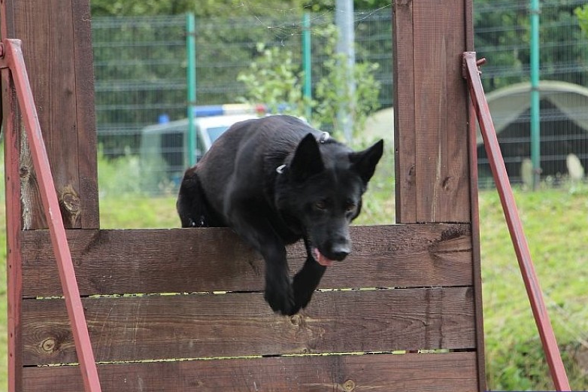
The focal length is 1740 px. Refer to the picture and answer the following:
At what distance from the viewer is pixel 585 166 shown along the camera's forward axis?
21958mm

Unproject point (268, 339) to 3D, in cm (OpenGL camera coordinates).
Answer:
(-11, -58, -706)

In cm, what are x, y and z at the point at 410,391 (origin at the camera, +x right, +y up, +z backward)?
(49, -82, -728)

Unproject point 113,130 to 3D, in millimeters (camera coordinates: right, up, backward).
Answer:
(-2284, 826, -21976)

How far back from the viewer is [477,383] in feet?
24.3

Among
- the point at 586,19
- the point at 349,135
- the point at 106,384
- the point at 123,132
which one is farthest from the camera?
the point at 123,132

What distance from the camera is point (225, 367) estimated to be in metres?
6.96

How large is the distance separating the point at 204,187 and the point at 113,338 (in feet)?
4.03

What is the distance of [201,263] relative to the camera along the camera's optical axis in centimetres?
697

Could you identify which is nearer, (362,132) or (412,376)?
(412,376)

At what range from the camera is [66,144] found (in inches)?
266

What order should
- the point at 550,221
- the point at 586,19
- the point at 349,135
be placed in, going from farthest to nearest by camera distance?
the point at 550,221
the point at 349,135
the point at 586,19

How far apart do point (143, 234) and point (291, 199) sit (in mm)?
729

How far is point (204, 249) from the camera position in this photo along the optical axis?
23.0ft

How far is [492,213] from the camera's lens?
62.1 feet

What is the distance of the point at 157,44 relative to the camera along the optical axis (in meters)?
20.8

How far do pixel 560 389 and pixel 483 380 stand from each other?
133 cm

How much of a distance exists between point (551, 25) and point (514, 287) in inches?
271

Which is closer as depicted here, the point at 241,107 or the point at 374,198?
the point at 374,198

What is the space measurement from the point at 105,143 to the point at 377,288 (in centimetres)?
1577

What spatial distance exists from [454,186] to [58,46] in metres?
1.88

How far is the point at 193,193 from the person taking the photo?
8072 mm

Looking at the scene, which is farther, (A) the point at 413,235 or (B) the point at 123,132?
(B) the point at 123,132
